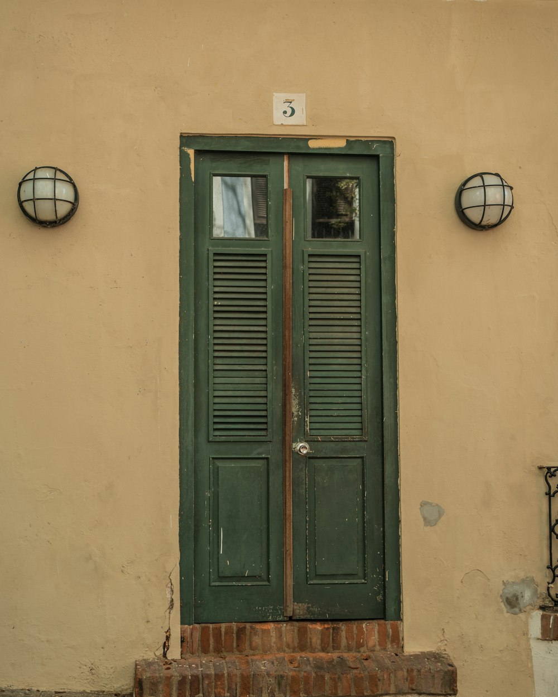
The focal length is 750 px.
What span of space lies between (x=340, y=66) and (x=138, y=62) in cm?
118

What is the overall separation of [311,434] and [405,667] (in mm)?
1364

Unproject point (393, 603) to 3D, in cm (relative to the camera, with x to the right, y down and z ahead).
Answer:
(65, 146, 428)

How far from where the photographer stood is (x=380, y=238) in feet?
14.5

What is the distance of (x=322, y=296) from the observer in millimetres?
4422

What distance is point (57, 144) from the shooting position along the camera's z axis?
428cm

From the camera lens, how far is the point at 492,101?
448cm

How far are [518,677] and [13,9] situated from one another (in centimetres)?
480

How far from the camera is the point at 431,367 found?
4352mm

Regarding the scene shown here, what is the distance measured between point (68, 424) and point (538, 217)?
3.00 meters

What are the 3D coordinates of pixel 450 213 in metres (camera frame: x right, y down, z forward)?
(1.01, -0.80, 4.42)

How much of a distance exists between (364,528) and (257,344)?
1232 millimetres

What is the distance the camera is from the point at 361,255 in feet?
14.6

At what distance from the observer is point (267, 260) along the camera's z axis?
4391 mm

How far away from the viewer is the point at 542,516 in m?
4.34

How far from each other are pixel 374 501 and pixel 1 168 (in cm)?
287

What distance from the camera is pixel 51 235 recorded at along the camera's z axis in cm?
425

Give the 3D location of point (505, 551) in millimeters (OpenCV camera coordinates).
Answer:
(1302, 1171, 4301)
